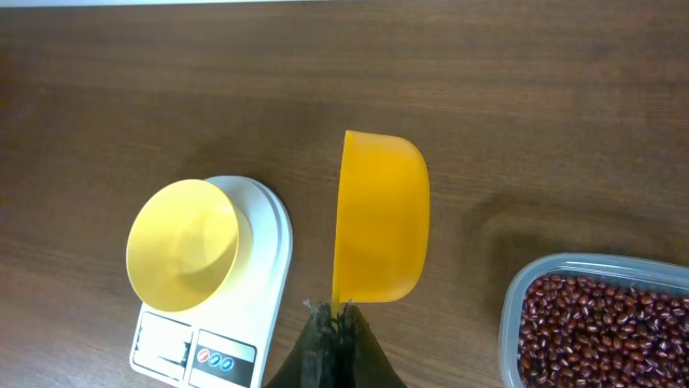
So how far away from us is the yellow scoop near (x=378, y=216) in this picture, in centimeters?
I'd say 10.2 centimeters.
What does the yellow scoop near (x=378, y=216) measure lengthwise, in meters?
I'd guess 0.052 meters.
